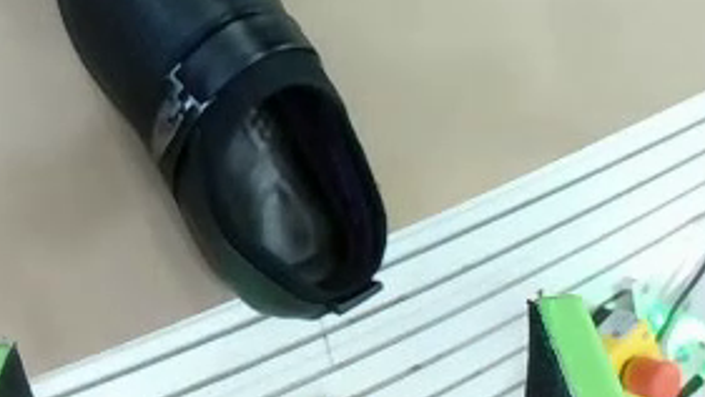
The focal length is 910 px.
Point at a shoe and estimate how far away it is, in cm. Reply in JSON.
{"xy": [179, 28], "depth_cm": 40.0}
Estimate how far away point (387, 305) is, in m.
0.515
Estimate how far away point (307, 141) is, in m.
0.414
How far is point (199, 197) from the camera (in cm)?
40.2
